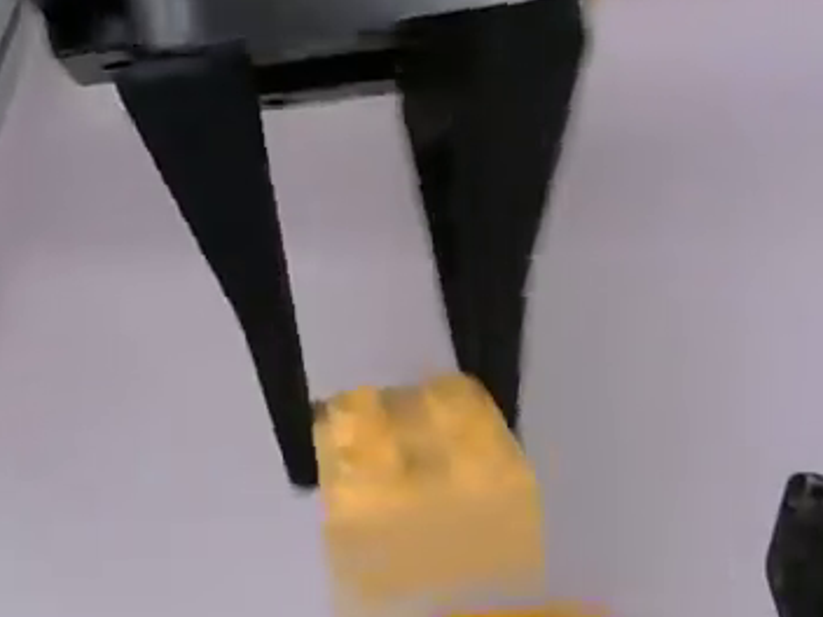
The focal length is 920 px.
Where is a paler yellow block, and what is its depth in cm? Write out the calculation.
Pixel: (426, 477)
Edges: (326, 514), (533, 480)
Size in pixels = √((533 − 326)² + (514 − 480)²) = 210 px
True size ≈ 3.1 cm
Depth = focal length × true size ÷ size in pixels = 920 × 3.1 ÷ 210 = 13.6 cm
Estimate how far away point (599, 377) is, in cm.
34.3
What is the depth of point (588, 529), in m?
0.31
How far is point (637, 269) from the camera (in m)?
0.37
